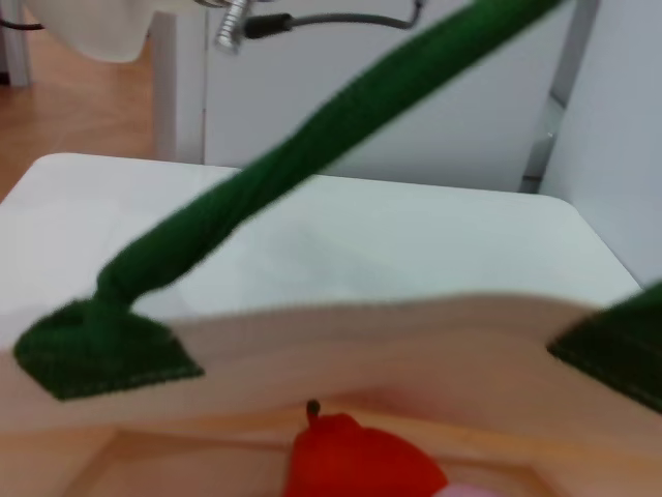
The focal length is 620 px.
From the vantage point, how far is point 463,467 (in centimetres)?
36.0

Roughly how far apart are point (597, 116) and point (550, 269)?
0.679ft

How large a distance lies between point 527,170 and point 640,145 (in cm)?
17.7

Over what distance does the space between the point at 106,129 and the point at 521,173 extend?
1880 millimetres

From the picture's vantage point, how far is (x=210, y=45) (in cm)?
63.6

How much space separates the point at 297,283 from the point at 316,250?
0.055 meters

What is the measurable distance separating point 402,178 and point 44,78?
7.814 ft

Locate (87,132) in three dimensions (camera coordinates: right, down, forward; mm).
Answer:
(-890, -419, 2245)

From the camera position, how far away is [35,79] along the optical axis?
261.3 centimetres

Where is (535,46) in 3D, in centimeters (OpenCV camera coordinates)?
(21.4, -22.1, 68.6)

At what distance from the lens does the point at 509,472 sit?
361 millimetres

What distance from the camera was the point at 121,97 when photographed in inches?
100.90

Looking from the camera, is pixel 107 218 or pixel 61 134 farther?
pixel 61 134

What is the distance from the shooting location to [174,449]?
350 millimetres

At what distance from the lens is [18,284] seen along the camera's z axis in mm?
463

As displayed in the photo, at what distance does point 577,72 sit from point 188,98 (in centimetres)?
43.5

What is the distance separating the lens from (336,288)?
1.684ft

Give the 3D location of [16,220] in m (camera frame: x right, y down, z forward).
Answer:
(-0.272, -0.025, 0.535)

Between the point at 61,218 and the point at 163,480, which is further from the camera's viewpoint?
the point at 61,218

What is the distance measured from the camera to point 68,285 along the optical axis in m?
0.470

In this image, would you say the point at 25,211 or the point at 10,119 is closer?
the point at 25,211

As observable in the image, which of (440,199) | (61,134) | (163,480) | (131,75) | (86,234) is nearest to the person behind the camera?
(163,480)

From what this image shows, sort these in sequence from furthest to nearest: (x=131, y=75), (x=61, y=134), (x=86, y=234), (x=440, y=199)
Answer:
1. (x=131, y=75)
2. (x=61, y=134)
3. (x=440, y=199)
4. (x=86, y=234)
